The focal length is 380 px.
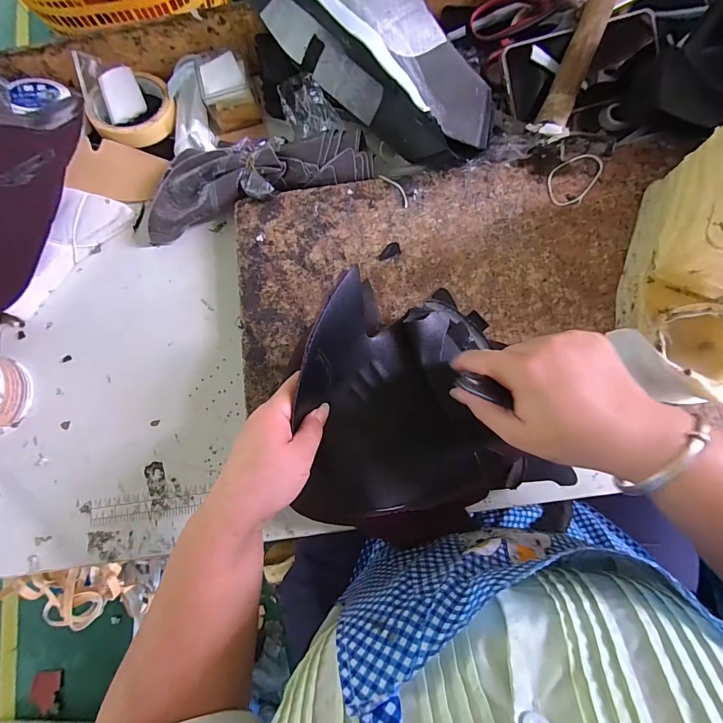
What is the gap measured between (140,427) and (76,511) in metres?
0.102

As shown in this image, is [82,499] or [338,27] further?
[82,499]

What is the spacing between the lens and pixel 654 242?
33.1cm

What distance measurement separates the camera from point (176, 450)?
39.1 cm

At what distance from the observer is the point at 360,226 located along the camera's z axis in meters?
0.390

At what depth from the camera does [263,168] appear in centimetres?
39.9

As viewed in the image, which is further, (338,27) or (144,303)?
(144,303)

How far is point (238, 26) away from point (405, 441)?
0.473m

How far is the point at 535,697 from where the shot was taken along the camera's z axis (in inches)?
6.64

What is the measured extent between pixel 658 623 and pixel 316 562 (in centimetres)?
32.5

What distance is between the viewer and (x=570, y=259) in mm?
371

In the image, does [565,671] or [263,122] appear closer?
[565,671]

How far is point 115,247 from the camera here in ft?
1.441

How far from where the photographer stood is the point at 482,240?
38.0 cm

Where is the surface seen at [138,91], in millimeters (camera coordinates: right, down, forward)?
(-260, -314, 445)

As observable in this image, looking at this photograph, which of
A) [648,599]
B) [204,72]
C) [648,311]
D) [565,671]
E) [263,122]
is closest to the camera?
[565,671]

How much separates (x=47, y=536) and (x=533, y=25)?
2.410 ft

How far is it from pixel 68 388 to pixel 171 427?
124 mm

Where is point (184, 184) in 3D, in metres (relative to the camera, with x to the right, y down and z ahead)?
(-0.192, -0.192, 0.412)

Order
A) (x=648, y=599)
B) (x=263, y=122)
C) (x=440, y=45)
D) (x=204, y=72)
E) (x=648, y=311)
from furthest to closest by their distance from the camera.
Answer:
1. (x=263, y=122)
2. (x=204, y=72)
3. (x=440, y=45)
4. (x=648, y=311)
5. (x=648, y=599)

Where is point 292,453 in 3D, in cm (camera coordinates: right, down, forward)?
(-4.9, 6.5, 27.0)

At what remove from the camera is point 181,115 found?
17.13 inches

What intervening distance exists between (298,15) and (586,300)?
0.390 m
